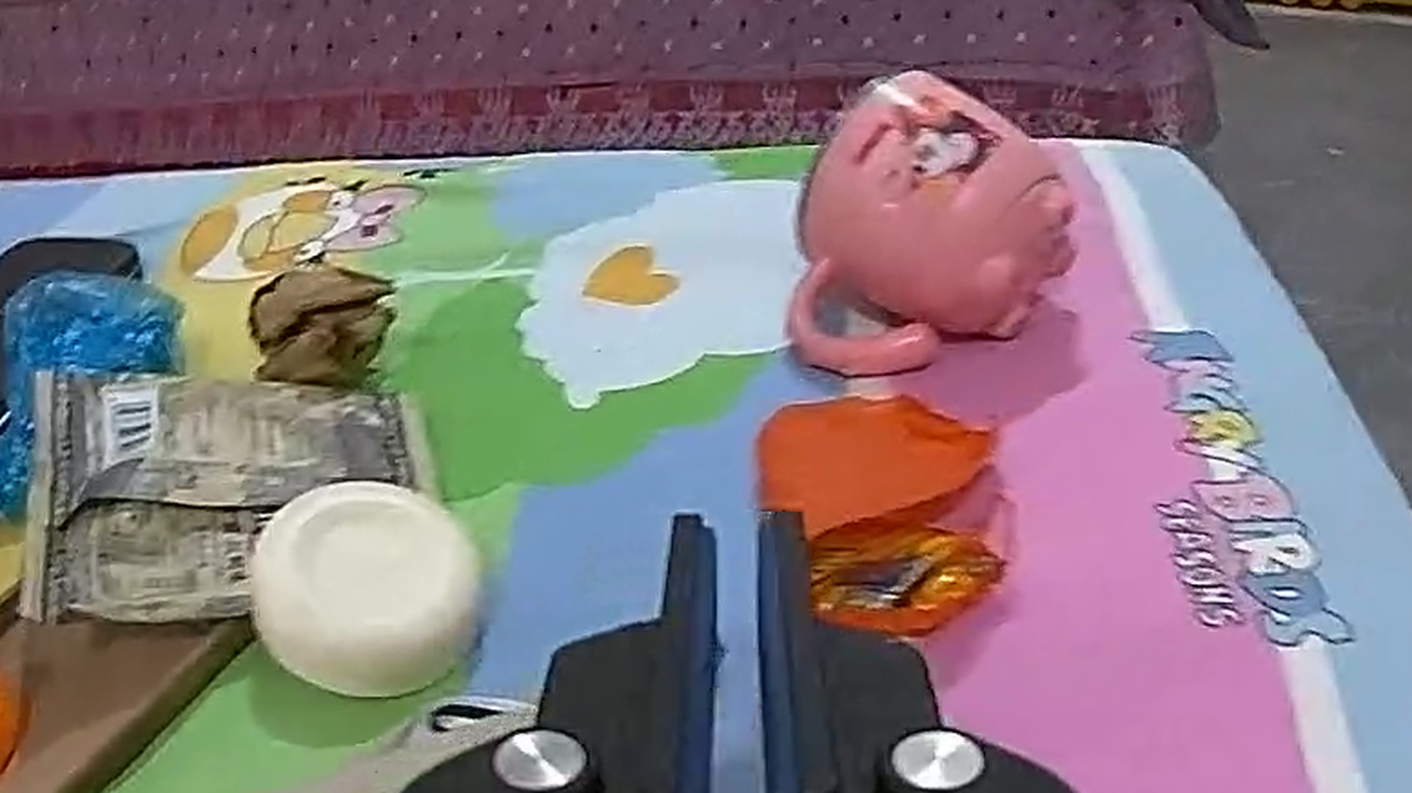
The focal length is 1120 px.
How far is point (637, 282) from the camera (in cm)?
41.3
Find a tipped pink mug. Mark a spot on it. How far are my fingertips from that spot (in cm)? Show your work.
Where the fingertips would meet: at (738, 559), depth ~ 12.9 cm
Tipped pink mug: at (935, 222), depth ~ 34.4 cm
Forward = object depth - fingertip depth = 34.4 - 12.9 = 21.5 cm
Right of the fingertips ~ 6.3 cm
Down from the fingertips ~ -4.5 cm
Total distance = sqrt(forward**2 + right**2 + down**2) = sqrt(21.5**2 + 6.3**2 + (-4.5)**2) = 22.9 cm
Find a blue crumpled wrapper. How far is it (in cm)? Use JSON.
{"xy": [80, 331], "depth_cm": 32.1}
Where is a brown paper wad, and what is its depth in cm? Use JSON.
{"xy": [316, 320], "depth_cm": 34.1}
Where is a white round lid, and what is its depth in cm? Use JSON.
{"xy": [365, 590], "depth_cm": 25.6}
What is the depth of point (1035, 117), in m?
1.111
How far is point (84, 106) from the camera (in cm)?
123.6
